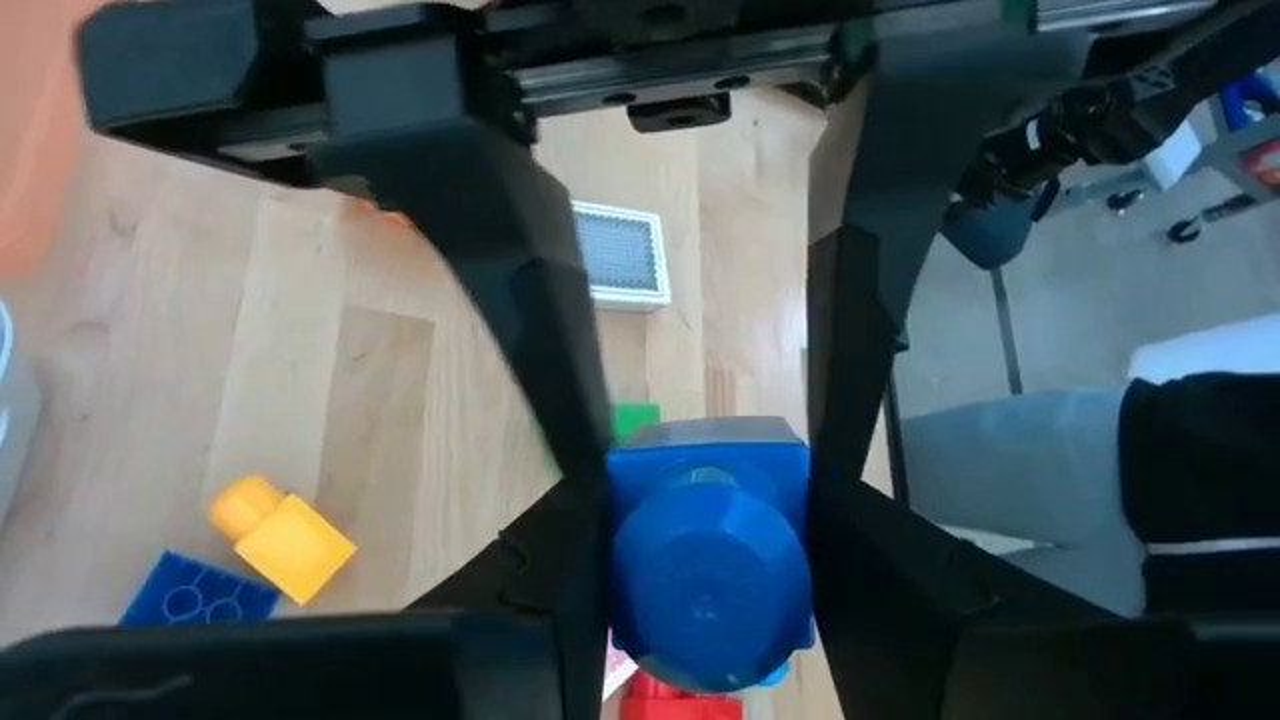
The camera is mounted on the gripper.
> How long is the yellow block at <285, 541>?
5.9 centimeters
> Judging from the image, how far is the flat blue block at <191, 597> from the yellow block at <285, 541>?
3.9 centimeters
